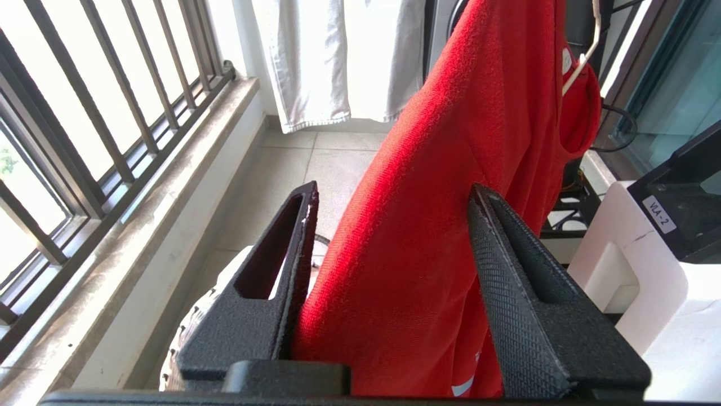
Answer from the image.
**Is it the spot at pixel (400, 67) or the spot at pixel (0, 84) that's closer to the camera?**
the spot at pixel (0, 84)

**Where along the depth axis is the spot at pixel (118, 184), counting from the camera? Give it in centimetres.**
89.3 cm

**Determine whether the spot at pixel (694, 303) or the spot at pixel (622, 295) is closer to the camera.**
the spot at pixel (694, 303)

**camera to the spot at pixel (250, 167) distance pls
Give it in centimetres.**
146.8 cm

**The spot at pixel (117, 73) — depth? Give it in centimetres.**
84.4 cm

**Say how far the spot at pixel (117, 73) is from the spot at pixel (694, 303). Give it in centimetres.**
107.3 cm

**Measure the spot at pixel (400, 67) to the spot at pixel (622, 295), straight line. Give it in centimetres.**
64.4 cm

